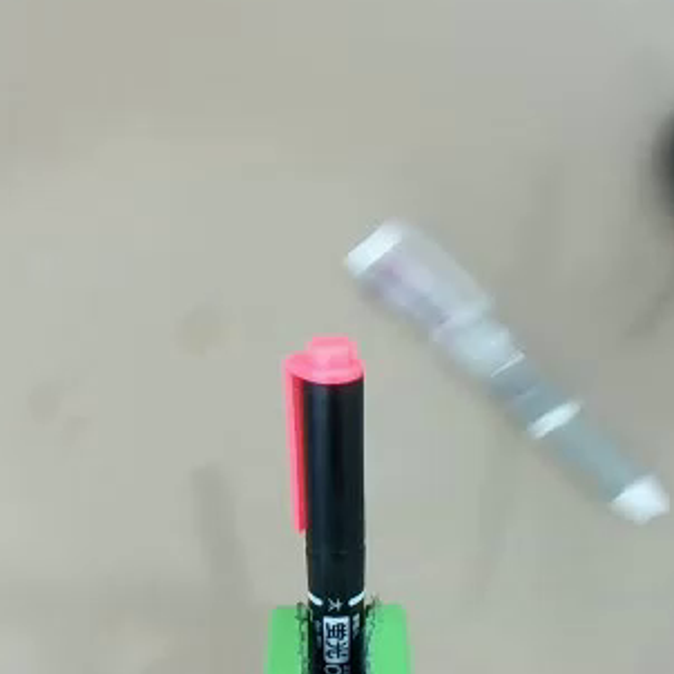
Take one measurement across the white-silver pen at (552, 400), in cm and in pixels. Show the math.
True size ≈ 14.2 cm
Endpoints: (369, 237), (668, 503)
Size in pixels = √((668 - 369)² + (503 - 237)²) = 400 px
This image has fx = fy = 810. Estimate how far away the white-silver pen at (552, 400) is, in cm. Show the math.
Depth = focal length · true size / size in pixels = 810 · 14.2 / 400 = 28.8 cm
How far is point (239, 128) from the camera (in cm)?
27.4
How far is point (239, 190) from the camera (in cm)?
27.2
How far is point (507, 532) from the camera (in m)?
0.268
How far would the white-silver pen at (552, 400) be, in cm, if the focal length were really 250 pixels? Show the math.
Depth = focal length · true size / size in pixels = 250 · 14.2 / 400 = 8.9 cm
